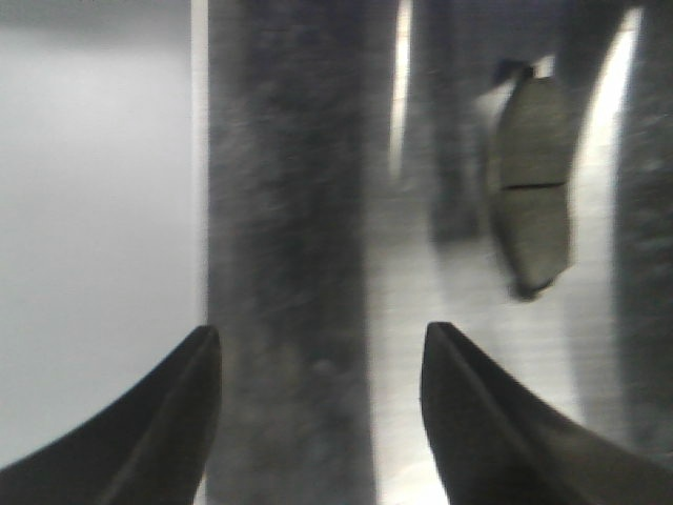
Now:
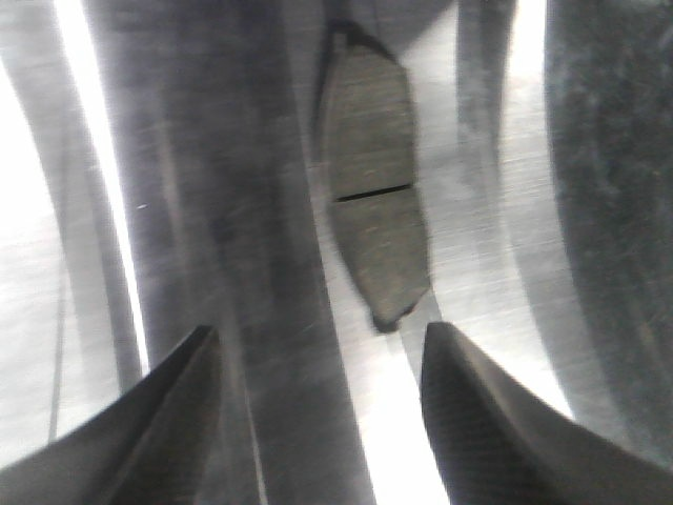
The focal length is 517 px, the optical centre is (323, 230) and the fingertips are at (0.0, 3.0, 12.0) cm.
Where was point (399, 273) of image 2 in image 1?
[550, 249]
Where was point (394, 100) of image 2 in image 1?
[559, 118]
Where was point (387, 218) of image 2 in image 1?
[544, 205]
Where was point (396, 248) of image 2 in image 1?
[550, 230]
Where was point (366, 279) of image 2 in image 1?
[522, 251]
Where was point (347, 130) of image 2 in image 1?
[519, 137]
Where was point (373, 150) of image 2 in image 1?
[538, 153]
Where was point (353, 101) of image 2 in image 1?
[526, 116]
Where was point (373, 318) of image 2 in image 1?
[518, 285]
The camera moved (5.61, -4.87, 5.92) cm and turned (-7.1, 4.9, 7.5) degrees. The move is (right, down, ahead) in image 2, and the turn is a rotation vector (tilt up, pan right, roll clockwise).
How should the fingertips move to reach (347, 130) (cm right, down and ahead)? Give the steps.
In image 1: (519, 137)
Lens distortion: small
Corrected for the turn = (519, 137) rotated by (7.1, -4.9, -7.5) degrees = (458, 50)
Parallax in x = 458 − 347 = 111 px
Pixels from centre = 458 − 323 = 135 px
Depth = (focal length × move right − pixels from centre × move ahead) / parallax = (517 × 5.61 − 135 × 5.92) / 111 = (2900.37 − 799.2) / 111 = 2101.17 / 111 = 18.9 cm
Right of the camera = (x − centre x) × depth / focal length = (347 − 323) × 18.9 / 517 = 0.9 cm
Down from the camera = (y − centre y) × depth / focal length = (130 − 230) × 18.9 / 517 = -3.7 cm
From the fingertips = (right, down, depth) − fingertips = (0.9, -3.7, 18.9) − (0.0, 3.0, 12.0) = (0.9, -6.7, 6.9) cm
Between the fingers? no
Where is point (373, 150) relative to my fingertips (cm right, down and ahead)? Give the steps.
In image 1: (538, 153)
Lens distortion: small
Corrected for the turn = (538, 153) rotated by (7.1, -4.9, -7.5) degrees = (477, 65)
Parallax in x = 477 − 373 = 104 px
Pixels from centre = 477 − 323 = 154 px
Depth = (focal length × move right − pixels from centre × move ahead) / parallax = (517 × 5.61 − 154 × 5.92) / 104 = (2900.37 − 911.68) / 104 = 1988.69 / 104 = 19.1 cm
Right of the camera = (x − centre x) × depth / focal length = (373 − 323) × 19.1 / 517 = 1.8 cm
Down from the camera = (y − centre y) × depth / focal length = (150 − 230) × 19.1 / 517 = -3.0 cm
From the fingertips = (right, down, depth) − fingertips = (1.8, -3.0, 19.1) − (0.0, 3.0, 12.0) = (1.8, -6.0, 7.1) cm
Between the fingers? no
